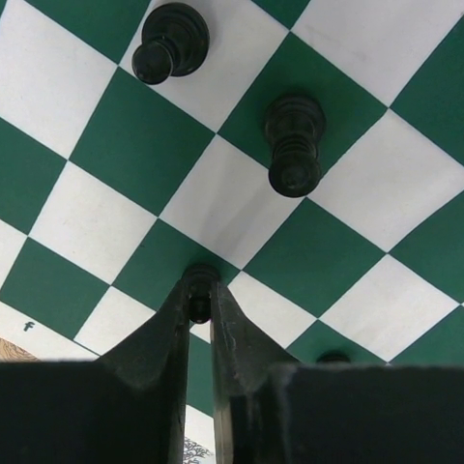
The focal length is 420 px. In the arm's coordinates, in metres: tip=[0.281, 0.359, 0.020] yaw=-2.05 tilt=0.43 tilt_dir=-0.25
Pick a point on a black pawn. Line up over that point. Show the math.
Black pawn: at (172, 43)
Spot straight below the gripper: (205, 271)
Offset right in the image ≈ -0.005 m
Offset up in the image ≈ 0.080 m
Image right, in the arm's axes = (cos(yaw), sin(yaw)) = (cos(-2.05), sin(-2.05)) = (-0.461, -0.887)
Image up, in the arm's axes = (-sin(yaw), cos(yaw)) = (0.887, -0.461)
Move = offset right × image right + offset up × image up = -0.005 × (-0.461, -0.887) + 0.080 × (0.887, -0.461) = (0.073, -0.032) m
New position = tip + move = (0.281, 0.359) + (0.073, -0.032) = (0.354, 0.327) m
Length of the move = √(0.073² + (-0.032)²) = 0.080 m
Lined up before the move (within 0.02 m)? 0.080 ≥ 0.02, so no
